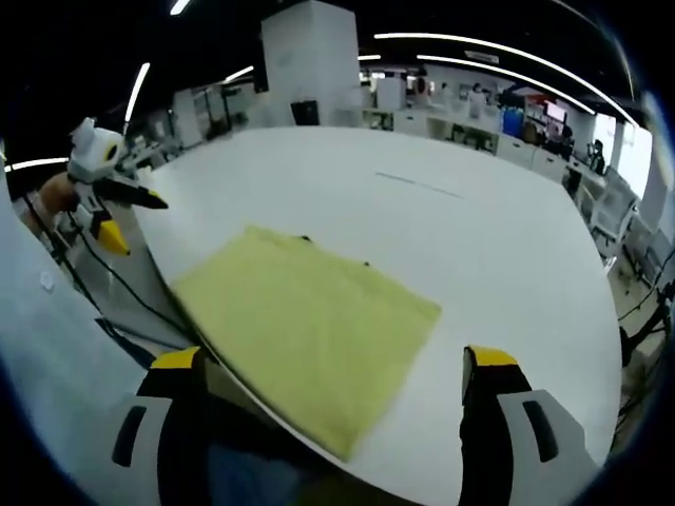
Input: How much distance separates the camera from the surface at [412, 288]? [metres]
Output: Roughly 0.288 metres.
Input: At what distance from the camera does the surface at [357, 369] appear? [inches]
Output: Around 8.3 inches.
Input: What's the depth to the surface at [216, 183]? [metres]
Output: Maybe 0.674 metres.
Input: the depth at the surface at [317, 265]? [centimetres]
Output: 33.5 centimetres from the camera.
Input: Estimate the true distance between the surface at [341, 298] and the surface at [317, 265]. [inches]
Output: Roughly 2.9 inches in a straight line.
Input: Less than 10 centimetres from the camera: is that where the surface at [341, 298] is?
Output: Nope.
